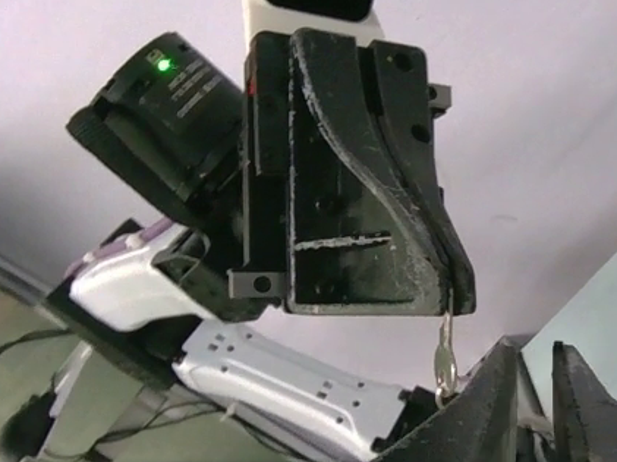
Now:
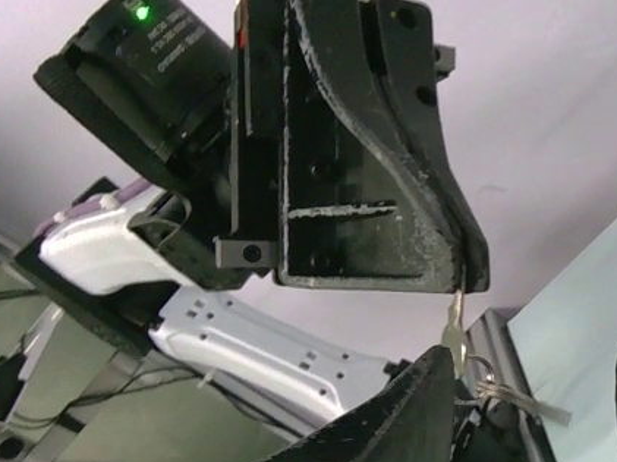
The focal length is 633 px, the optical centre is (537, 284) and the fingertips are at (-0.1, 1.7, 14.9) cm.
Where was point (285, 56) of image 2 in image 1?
[290, 101]
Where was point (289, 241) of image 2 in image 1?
[296, 271]
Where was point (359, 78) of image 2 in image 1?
[358, 119]
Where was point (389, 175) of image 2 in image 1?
[383, 208]
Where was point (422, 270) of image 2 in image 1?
[414, 295]
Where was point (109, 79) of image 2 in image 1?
[134, 127]
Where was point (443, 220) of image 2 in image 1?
[431, 248]
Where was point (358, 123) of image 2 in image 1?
[355, 161]
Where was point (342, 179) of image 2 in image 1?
[344, 213]
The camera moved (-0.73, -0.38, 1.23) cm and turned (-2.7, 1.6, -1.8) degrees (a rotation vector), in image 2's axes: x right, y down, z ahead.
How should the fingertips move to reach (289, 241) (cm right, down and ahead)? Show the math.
Same point in image 1: (296, 271)
Lens distortion: small, but there's too little parallax to triangulate reliably
Depth ≈ 20.1 cm
Right of the camera = (x − centre x) × depth ÷ focal length = (289 − 537) × 20.1 ÷ 633 = -7.9 cm
Down from the camera = (y − centre y) × depth ÷ focal length = (241 − 284) × 20.1 ÷ 633 = -1.4 cm
Offset = (right, down, depth) − fingertips = (-7.9, -1.4, 20.1) − (-0.1, 1.7, 14.9) = (-7.8, -3.1, 5.2) cm
Between the fingers? no
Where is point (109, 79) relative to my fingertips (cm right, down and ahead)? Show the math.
Same point in image 1: (134, 127)
Lens distortion: small
Without the rotation = (134, 127) rotated by (2.7, -1.6, 1.8) degrees = (109, 78)
Parallax in y = 78 − 79 = -1 px, too small to triangulate
Depth ≈ 24.2 cm
Right of the camera ≈ -16.6 cm
Down from the camera ≈ -7.9 cm
Offset = (right, down, depth) − fingertips = (-16.6, -7.9, 24.2) − (-0.1, 1.7, 14.9) = (-16.5, -9.6, 9.3) cm
Between the fingers? no
